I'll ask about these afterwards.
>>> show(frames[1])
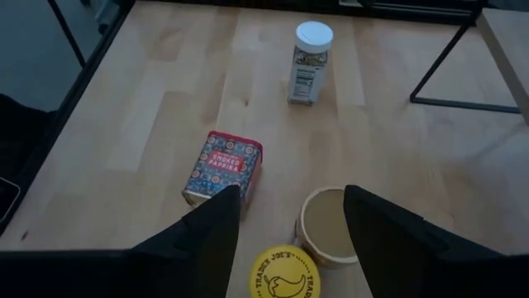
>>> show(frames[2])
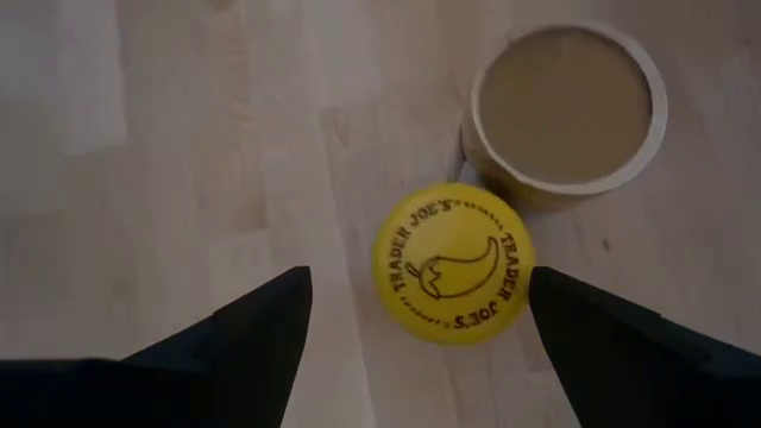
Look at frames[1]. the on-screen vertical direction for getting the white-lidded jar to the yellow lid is down
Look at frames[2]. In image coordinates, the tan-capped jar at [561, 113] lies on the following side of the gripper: right.
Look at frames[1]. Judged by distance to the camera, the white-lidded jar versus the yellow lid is farther.
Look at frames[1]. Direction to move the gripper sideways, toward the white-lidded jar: right.
